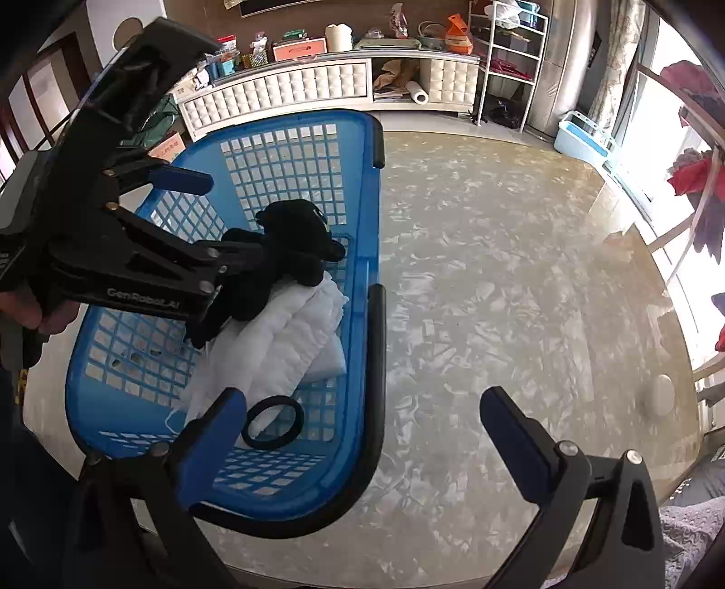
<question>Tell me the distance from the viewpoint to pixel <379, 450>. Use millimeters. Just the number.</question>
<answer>75</answer>
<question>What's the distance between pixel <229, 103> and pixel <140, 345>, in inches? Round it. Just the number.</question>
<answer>64</answer>
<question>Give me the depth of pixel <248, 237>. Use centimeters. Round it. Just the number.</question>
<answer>21</answer>
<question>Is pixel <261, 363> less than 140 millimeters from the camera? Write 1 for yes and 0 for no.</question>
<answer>0</answer>
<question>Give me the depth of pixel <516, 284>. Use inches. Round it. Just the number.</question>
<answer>10</answer>
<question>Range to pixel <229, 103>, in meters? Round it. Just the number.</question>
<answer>1.10</answer>
